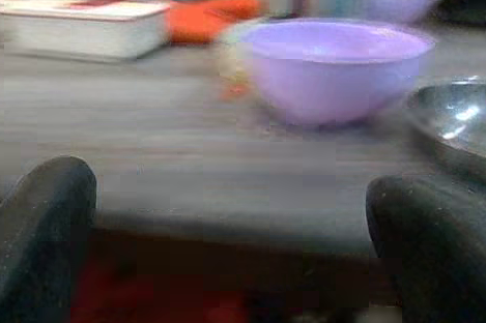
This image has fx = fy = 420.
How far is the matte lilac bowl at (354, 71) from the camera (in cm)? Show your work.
Real size ≈ 12.1 cm
Edges: (251, 71), (419, 71)
Size in the image = 419 − 251 = 168 px
Depth = focal length × real size / size in the image = 420 × 12.1 / 168 = 30.2 cm
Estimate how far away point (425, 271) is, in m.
0.08
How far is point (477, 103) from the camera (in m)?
0.32
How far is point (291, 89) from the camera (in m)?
0.31
